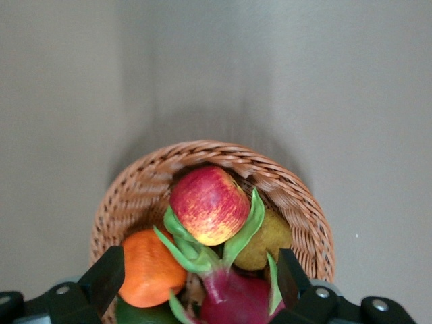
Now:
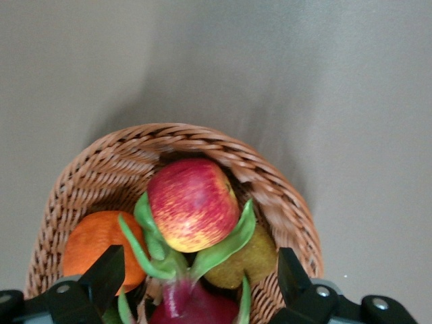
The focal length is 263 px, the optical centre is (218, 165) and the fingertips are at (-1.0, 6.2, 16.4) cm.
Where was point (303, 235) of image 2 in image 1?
[306, 206]
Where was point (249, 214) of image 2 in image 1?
[257, 200]
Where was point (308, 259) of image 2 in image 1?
[316, 224]
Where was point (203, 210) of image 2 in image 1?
[219, 205]
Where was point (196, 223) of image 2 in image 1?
[216, 217]
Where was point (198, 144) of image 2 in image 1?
[201, 155]
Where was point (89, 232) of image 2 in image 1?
[131, 250]
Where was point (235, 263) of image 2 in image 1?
[258, 244]
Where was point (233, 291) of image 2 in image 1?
[261, 271]
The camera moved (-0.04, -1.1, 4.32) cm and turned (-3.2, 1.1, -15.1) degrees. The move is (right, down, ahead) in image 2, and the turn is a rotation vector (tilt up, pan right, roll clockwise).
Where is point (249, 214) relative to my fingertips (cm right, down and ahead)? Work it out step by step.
In image 1: (257, 200)
Lens distortion: small
Without the rotation = (257, 200) rotated by (3.2, -1.1, 15.1) degrees = (243, 193)
Disparity in y = 193 - 214 = -21 px
Pixels from centre = 193 - 165 = 28 px
Depth = (focal length * move down - pixels from centre * move ahead) / disparity = (263 * (-1.1) - 28 * 4.32) / (-21) = (-289.3 - 120.96) / (-21) = -410.26 / (-21) = 19.5 cm
Right of the camera = (x - centre x) * depth / focal length = (249 - 218) * 19.5 / 263 = 2.3 cm
Down from the camera = (y - centre y) * depth / focal length = (214 - 165) * 19.5 / 263 = 3.6 cm
Offset = (right, down, depth) - fingertips = (2.3, 3.6, 19.5) - (-1.0, 6.2, 16.4) = (3.3, -2.6, 3.1) cm
If I closed now, would that point be between the fingertips? no
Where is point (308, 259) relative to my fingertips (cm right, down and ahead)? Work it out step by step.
In image 1: (316, 224)
Lens distortion: small
Without the rotation = (316, 224) rotated by (3.2, -1.1, 15.1) degrees = (293, 231)
Disparity in y = 231 - 259 = -28 px
Pixels from centre = 231 - 165 = 66 px
Depth = (focal length * move down - pixels from centre * move ahead) / disparity = (263 * (-1.1) - 66 * 4.32) / (-28) = (-289.3 - 285.12) / (-28) = -574.42 / (-28) = 20.5 cm
Right of the camera = (x - centre x) * depth / focal length = (308 - 218) * 20.5 / 263 = 7.0 cm
Down from the camera = (y - centre y) * depth / focal length = (259 - 165) * 20.5 / 263 = 7.3 cm
Offset = (right, down, depth) - fingertips = (7.0, 7.3, 20.5) - (-1.0, 6.2, 16.4) = (8.0, 1.1, 4.1) cm
If I closed now, would that point be between the fingertips? no
